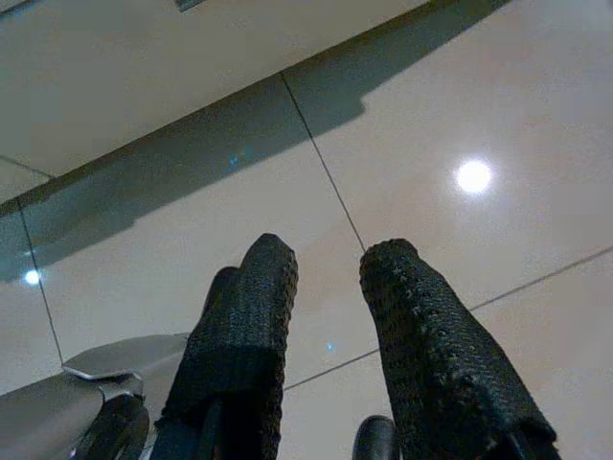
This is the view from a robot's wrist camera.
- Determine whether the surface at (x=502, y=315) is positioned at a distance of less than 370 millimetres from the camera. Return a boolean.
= False
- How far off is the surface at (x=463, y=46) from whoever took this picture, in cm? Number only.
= 69.4
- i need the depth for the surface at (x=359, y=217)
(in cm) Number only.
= 66.4
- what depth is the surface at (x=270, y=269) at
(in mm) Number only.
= 78
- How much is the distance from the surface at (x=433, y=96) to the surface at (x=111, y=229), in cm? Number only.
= 63.8
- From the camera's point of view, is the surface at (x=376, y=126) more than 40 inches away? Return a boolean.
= False
